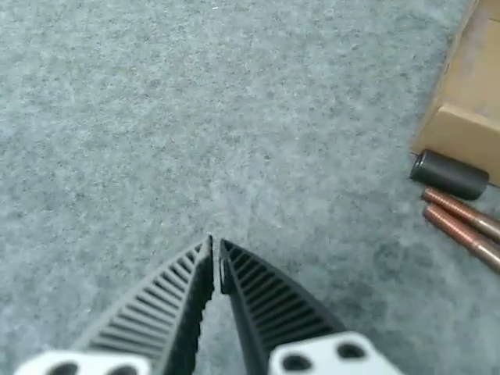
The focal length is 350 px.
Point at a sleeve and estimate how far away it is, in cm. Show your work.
Position in the image: (449, 174)
Opposite edges: (444, 190), (456, 160)
Apparent size = sqrt((456 - 444)**2 + (190 - 160)**2) = 32 px
Real size ~ 1.7 cm
Depth = focal length * real size / apparent size = 350 * 1.7 / 32 = 18.6 cm
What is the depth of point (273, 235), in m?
0.189
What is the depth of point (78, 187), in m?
0.217
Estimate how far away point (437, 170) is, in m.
0.186
